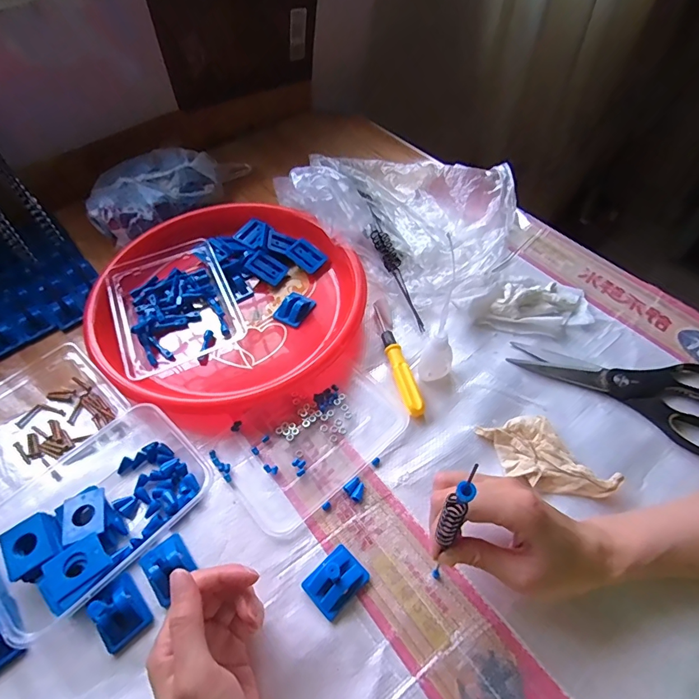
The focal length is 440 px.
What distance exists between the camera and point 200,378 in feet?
1.47

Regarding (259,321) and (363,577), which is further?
(259,321)

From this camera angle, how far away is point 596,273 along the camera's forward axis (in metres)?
0.54

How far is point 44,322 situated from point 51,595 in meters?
0.31

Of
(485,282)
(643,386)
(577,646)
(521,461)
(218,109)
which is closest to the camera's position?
(577,646)

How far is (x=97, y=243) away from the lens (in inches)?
23.91

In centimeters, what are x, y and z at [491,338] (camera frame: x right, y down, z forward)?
(15.6, -1.3, 47.8)

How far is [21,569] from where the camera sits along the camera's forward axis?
1.097 feet

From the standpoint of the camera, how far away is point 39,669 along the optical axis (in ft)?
1.03

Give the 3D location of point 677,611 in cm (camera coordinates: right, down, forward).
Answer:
(24.1, 19.3, 32.1)

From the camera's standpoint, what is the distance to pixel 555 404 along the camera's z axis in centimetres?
43.1

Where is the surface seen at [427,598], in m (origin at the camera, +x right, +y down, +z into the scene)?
(0.059, 0.190, 0.333)

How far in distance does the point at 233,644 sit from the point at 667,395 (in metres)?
0.44

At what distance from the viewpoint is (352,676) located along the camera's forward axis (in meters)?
0.31

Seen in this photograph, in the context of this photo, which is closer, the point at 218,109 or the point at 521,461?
the point at 521,461

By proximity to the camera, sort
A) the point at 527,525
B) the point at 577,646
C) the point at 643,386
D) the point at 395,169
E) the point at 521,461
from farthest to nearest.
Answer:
the point at 395,169, the point at 643,386, the point at 521,461, the point at 577,646, the point at 527,525

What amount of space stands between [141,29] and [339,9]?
313 millimetres

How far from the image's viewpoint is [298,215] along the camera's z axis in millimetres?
559

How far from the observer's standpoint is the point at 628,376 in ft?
1.41

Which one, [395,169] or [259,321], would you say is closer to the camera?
[259,321]

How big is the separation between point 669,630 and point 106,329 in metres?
0.55

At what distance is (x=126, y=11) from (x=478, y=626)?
0.78 m
